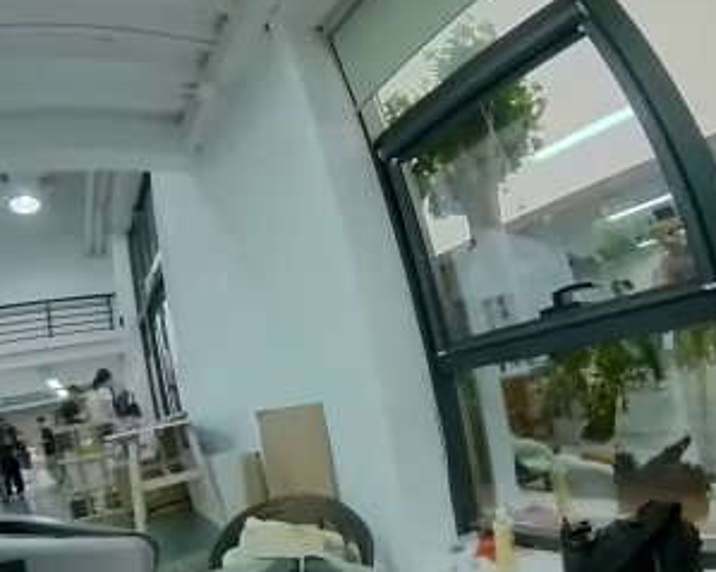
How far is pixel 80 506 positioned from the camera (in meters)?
2.197

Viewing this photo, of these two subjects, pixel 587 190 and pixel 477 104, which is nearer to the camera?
pixel 587 190

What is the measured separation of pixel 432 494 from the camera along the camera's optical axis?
1083mm

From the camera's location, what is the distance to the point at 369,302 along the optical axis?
1.185 m

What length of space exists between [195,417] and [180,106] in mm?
2405

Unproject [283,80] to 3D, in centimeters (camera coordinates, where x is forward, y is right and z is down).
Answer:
(149.7, -28.7, -89.0)

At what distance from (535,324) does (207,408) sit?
2306 millimetres

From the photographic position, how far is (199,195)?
232.4 cm

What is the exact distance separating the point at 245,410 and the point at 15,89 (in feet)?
7.343

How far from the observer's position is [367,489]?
1.124 meters

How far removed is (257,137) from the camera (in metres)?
1.681

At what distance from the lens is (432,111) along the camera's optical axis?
1282 millimetres

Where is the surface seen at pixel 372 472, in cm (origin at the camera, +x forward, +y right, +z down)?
(110.7, 6.3, 61.9)

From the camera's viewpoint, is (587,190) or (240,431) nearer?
(587,190)

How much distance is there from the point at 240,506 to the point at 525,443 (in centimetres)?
158.1

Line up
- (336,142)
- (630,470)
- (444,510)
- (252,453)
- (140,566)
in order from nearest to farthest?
(140,566), (630,470), (444,510), (336,142), (252,453)

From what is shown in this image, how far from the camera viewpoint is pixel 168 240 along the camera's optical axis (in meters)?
2.992

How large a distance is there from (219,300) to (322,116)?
1262mm

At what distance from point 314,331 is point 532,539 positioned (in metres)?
1.066

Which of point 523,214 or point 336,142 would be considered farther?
point 336,142

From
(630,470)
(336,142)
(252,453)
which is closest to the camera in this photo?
(630,470)

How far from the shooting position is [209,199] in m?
2.171

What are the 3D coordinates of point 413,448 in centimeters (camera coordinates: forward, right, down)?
(109.3, 19.2, 51.7)
